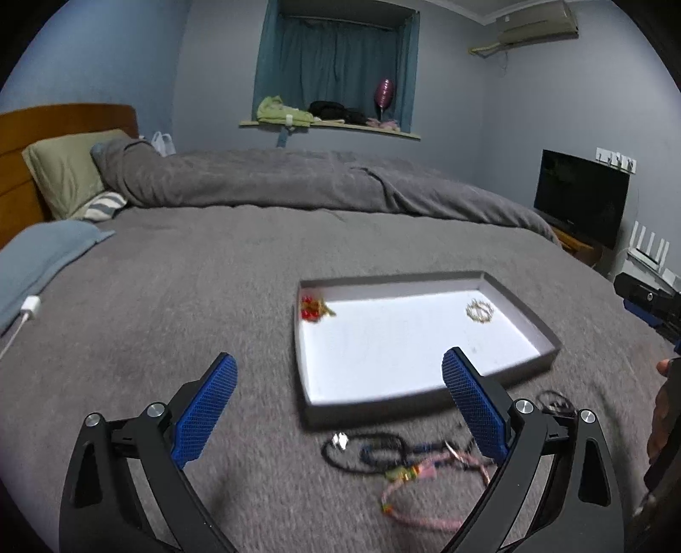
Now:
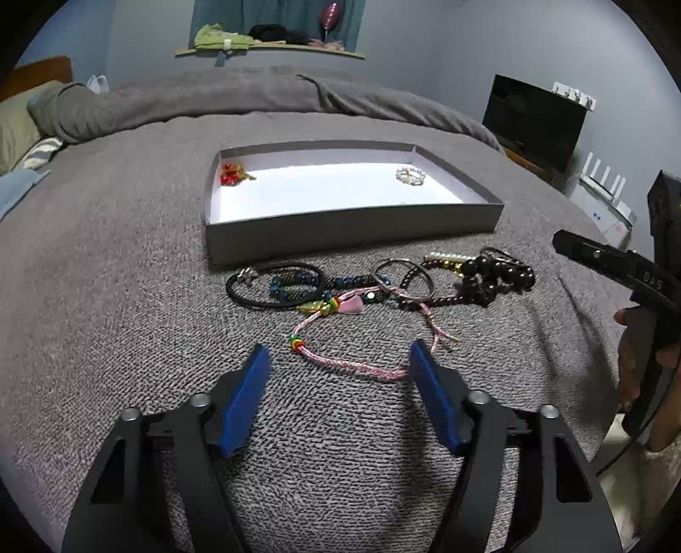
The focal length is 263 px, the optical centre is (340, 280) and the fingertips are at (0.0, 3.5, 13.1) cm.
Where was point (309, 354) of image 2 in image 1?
[397, 516]
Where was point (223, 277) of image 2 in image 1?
[316, 438]
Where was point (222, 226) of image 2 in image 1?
[322, 407]
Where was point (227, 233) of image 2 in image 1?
[327, 409]
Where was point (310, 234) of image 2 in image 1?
[397, 409]
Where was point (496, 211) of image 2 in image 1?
[554, 354]
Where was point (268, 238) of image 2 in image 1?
[360, 413]
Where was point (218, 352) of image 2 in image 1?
[319, 510]
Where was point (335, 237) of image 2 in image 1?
[417, 407]
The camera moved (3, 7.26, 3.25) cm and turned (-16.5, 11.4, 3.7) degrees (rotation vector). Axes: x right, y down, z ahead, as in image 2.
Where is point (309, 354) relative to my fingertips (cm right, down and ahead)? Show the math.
In image 1: (397, 516)
Lens distortion: too large to triangulate
Depth ≈ 12.4 cm
Right of the camera = (x - centre x) × depth / focal length = (309 - 340) × 12.4 / 263 = -1.5 cm
Down from the camera = (y - centre y) × depth / focal length = (354 - 280) × 12.4 / 263 = 3.5 cm
From the fingertips = (right, down, depth) - fingertips = (-1.5, 3.5, 12.4) - (0.0, 3.5, 13.1) = (-1.5, 0.0, -0.7) cm
Between the fingers? yes
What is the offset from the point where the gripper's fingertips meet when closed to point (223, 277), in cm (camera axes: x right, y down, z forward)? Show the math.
In image 1: (316, 438)
Lens distortion: too large to triangulate
Depth ≈ 16.5 cm
Right of the camera ≈ -7.9 cm
Down from the camera ≈ -0.3 cm
From the fingertips = (right, down, depth) - fingertips = (-7.9, -0.3, 16.5) - (0.0, 3.5, 13.1) = (-7.9, -3.8, 3.4) cm
Between the fingers? no
